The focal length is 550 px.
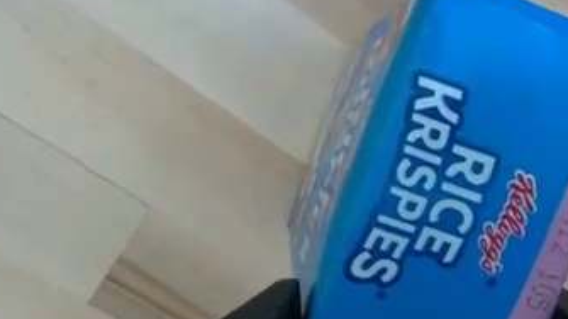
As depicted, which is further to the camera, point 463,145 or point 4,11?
point 4,11

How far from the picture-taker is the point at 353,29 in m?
0.205

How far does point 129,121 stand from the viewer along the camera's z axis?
20.6 cm

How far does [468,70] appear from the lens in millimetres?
85

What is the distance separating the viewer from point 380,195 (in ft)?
0.288

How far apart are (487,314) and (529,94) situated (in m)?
0.037

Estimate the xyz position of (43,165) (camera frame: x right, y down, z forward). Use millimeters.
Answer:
(-83, 3, 206)

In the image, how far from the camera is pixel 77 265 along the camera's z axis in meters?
0.211

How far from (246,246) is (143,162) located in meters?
0.049

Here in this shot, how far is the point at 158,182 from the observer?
20.9 centimetres

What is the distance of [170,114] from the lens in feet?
0.676

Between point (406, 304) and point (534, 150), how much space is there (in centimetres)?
3.3

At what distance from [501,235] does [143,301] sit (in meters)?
0.161

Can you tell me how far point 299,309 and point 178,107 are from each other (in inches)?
4.82

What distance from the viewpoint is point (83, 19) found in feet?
0.660

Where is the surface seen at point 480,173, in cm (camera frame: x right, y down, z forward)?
(3.2, 0.2, 8.5)

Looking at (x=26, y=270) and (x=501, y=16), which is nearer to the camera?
(x=501, y=16)

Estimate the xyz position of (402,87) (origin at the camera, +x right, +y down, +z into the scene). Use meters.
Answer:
(0.019, -0.011, 0.087)

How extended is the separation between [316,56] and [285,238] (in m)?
0.069

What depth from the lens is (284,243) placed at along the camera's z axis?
0.214 metres

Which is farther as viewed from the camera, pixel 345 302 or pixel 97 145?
pixel 97 145
